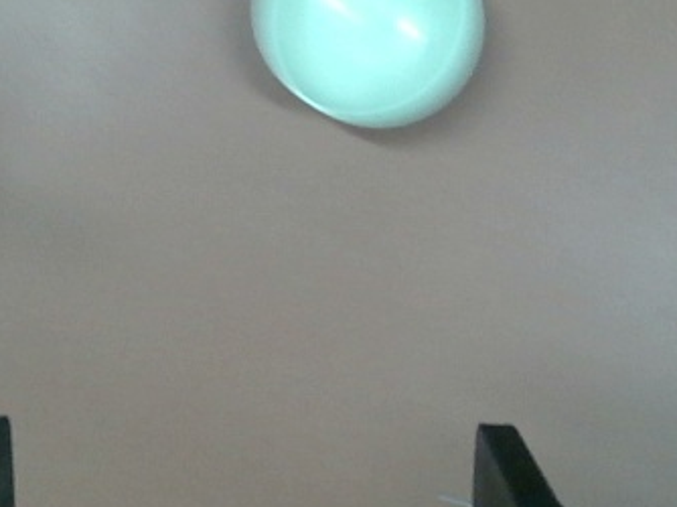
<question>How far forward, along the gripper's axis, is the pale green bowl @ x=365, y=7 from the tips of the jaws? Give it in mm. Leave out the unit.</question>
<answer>392</answer>
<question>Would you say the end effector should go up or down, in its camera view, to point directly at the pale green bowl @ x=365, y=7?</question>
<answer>up</answer>
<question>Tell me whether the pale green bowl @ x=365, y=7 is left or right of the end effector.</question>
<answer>right</answer>
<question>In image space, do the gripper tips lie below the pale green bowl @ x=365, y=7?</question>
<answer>yes</answer>
